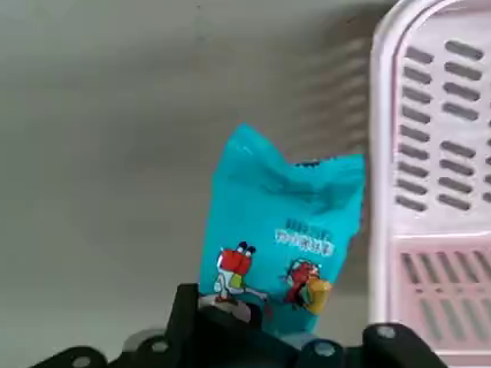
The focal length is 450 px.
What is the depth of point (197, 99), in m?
0.428
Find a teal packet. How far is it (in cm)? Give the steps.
Location: (285, 219)
Edge pixels: (209, 217), (345, 252)
Size in the image = sqrt((345 - 209)^2 + (252 - 217)^2) = 140 px
Physical size: about 4.3 cm
Distance from the camera = focal length * physical size / size in the image = 450 * 4.3 / 140 = 13.8 cm
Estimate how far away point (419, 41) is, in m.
0.383
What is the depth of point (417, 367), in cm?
9.6
